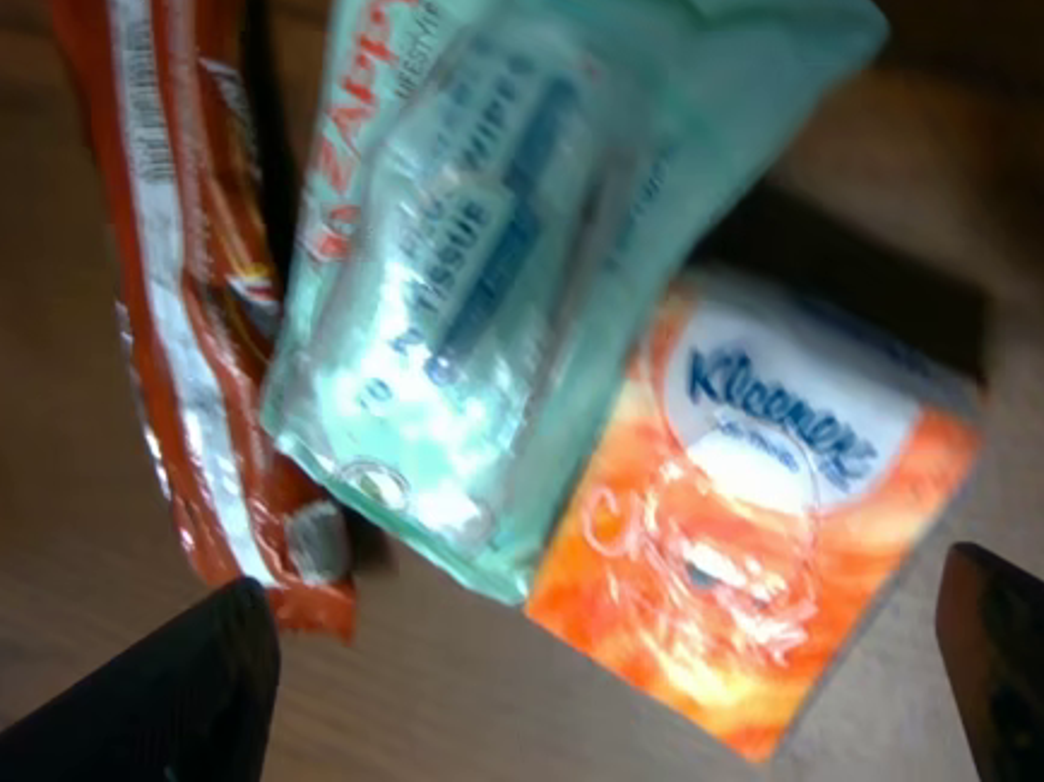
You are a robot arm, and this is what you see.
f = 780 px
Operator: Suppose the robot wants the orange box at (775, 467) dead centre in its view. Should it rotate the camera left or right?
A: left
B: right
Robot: B
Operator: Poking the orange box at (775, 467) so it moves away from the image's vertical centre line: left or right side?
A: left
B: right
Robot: A
